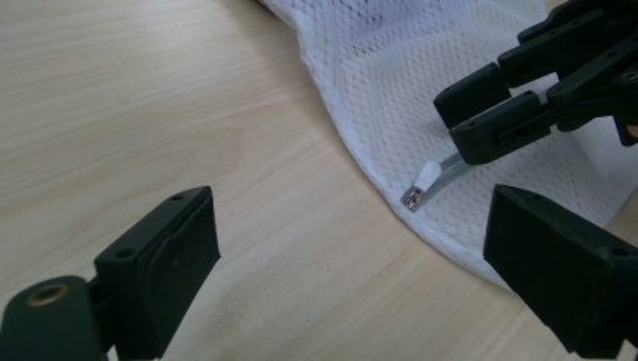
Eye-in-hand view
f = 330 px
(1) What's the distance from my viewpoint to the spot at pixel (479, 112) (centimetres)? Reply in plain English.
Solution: From the viewpoint of this photo, the spot at pixel (479, 112) is 19.9 centimetres away.
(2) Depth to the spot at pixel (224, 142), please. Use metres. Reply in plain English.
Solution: From the lens, the spot at pixel (224, 142) is about 0.182 metres away.
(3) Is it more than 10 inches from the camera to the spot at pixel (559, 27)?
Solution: no
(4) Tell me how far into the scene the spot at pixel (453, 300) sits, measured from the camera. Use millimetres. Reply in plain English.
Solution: The depth of the spot at pixel (453, 300) is 170 millimetres.
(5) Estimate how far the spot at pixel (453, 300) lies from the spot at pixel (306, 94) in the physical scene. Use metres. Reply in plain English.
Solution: The distance separating the spot at pixel (306, 94) and the spot at pixel (453, 300) is roughly 0.148 metres.
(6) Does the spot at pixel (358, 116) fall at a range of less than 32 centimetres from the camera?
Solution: yes
